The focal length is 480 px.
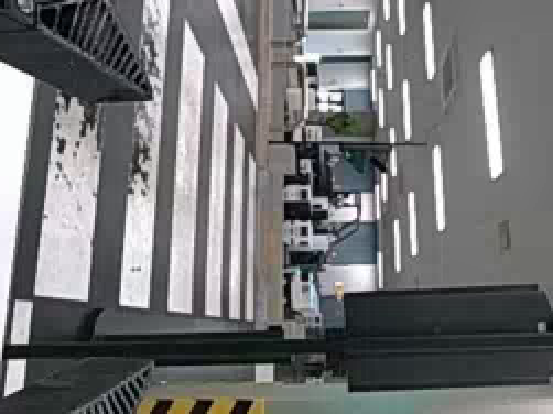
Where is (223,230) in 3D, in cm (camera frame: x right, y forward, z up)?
(-52.1, 492.4, -23.9)

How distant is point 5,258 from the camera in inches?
22.79

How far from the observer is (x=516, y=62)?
3980 millimetres

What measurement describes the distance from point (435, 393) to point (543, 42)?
109.29 inches

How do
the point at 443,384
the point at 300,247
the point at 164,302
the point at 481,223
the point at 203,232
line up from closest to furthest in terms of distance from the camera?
the point at 443,384 < the point at 164,302 < the point at 203,232 < the point at 481,223 < the point at 300,247

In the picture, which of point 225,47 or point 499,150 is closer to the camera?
point 499,150

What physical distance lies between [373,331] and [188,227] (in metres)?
2.456

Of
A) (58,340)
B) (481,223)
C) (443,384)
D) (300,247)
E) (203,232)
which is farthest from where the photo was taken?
(300,247)

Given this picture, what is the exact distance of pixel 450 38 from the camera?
625.4cm

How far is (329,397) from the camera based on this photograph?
2.189 metres

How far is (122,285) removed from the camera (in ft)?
8.583

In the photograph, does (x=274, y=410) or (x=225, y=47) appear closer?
(x=274, y=410)

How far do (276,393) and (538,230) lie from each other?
2400 mm

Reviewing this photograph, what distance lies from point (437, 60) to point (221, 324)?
4980 millimetres

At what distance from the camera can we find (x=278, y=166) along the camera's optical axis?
7231 mm

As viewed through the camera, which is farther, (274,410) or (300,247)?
(300,247)

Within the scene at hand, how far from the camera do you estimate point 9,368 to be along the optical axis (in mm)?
1752

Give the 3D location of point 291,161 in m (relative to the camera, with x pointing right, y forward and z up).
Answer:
(0.249, 7.244, 0.672)

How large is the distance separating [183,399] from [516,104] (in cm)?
352.9

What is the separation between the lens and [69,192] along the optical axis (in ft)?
7.048

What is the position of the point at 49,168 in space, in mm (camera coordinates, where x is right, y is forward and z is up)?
(-897, 2009, 151)

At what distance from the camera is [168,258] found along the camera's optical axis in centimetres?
333.9

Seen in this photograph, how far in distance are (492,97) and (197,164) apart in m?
2.905
